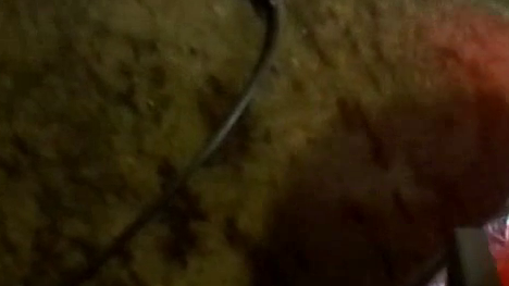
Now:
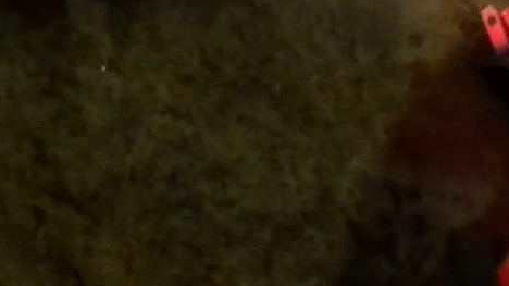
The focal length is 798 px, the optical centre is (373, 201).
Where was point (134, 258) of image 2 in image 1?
out of view
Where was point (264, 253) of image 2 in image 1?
[5, 99]
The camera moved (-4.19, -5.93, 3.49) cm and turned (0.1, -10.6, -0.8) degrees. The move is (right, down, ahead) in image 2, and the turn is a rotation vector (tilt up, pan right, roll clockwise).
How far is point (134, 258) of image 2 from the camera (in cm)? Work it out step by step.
Match in image 1: out of view, so can't triangulate
Depth by eye ≈ 29.0 cm
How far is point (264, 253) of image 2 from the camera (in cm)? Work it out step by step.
Match in image 1: (5, 99)
Lens distortion: small
Corrected for the turn = (5, 99) rotated by (-0.1, 10.6, 0.8) degrees = (173, 103)
Disparity in y = 103 − 253 = -150 px
Pixels from centre = 103 − 201 = -98 px
Depth = (focal length × move down − pixels from centre × move ahead) / disparity = (798 × (-5.93) − (-98) × 3.49) / (-150) = (-4732.14 − (-342.02)) / (-150) = -4390.12 / (-150) = 29.3 cm
